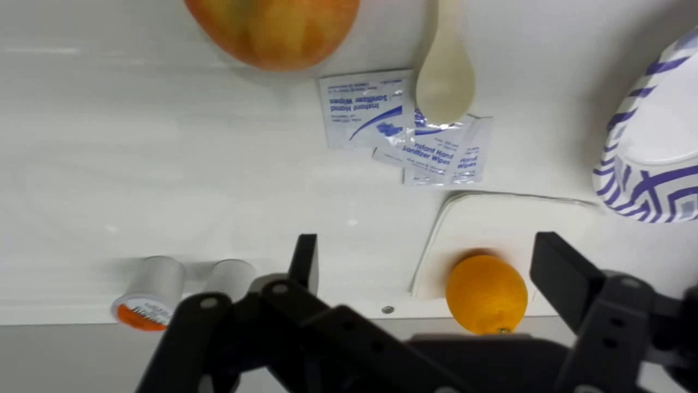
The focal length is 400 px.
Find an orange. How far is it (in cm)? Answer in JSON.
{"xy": [486, 295], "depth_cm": 30.4}
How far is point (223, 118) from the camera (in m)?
0.25
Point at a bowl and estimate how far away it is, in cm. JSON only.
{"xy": [648, 190], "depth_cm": 28.4}
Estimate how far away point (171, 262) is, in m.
0.32
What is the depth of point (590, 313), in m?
0.10
